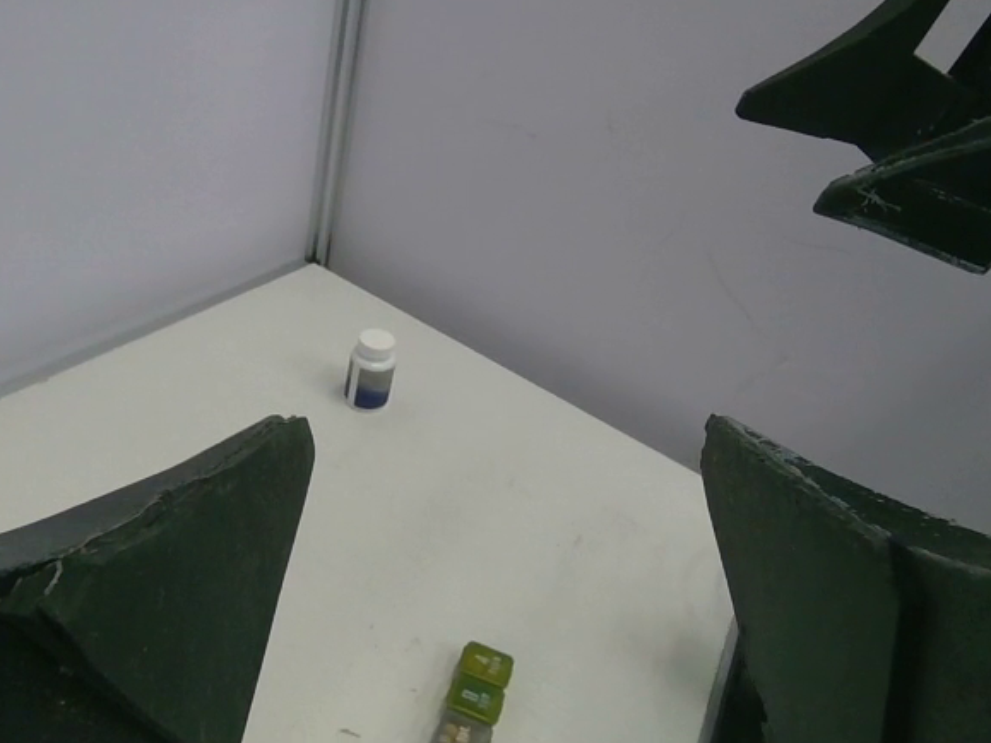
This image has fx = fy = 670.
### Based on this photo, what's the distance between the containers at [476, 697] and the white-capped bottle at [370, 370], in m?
I'd say 0.350m.

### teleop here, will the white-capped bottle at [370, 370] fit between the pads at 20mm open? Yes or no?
no

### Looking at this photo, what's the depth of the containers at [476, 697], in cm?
50.2cm.

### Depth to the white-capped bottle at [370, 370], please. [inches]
Somewhere near 28.6in.

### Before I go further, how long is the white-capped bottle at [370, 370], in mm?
Somewhere around 94mm.

